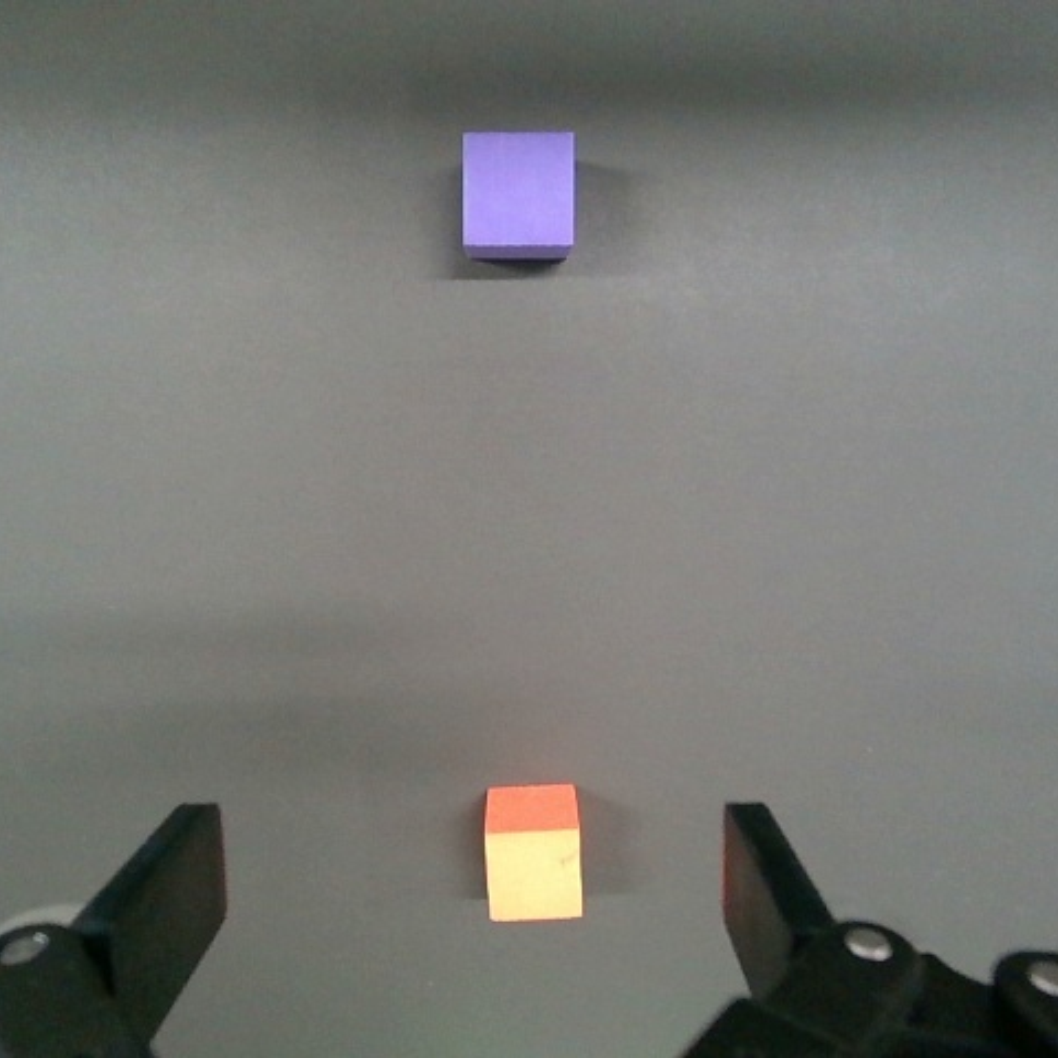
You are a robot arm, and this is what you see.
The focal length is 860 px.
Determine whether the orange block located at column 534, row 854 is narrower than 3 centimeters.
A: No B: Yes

A

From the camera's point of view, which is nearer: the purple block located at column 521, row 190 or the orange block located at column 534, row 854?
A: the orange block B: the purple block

B

